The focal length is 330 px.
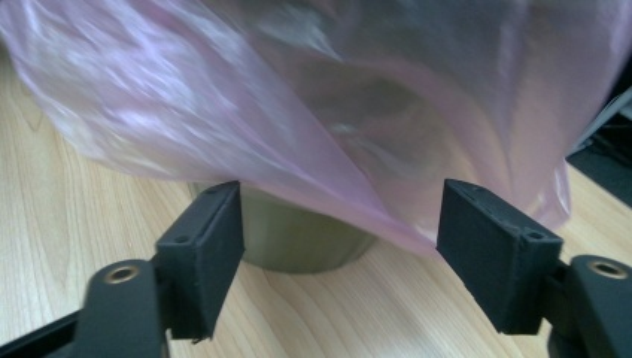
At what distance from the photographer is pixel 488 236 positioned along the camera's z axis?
3.09 inches

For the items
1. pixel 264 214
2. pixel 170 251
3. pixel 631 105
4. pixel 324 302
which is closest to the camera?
pixel 170 251

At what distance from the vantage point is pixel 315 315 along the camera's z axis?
0.205 meters

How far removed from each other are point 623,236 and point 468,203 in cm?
34.5

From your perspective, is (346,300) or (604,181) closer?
(346,300)

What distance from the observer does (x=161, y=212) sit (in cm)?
23.2

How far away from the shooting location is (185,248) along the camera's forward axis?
6.6 centimetres

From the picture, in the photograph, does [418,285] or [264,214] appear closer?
[264,214]

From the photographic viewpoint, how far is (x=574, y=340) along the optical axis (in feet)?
0.200

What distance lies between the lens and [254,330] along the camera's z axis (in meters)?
0.193

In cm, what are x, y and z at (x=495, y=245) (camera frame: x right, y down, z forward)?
(4.2, 1.6, 7.6)

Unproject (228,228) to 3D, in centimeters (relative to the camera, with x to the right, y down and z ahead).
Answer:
(-2.3, 1.3, 8.7)

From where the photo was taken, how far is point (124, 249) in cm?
20.9

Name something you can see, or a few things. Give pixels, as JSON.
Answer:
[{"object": "bag", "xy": [313, 96]}]

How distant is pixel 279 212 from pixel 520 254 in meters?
0.119

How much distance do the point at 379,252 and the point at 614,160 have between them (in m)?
2.006

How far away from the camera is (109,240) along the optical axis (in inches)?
8.32

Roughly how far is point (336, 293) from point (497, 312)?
15.2cm
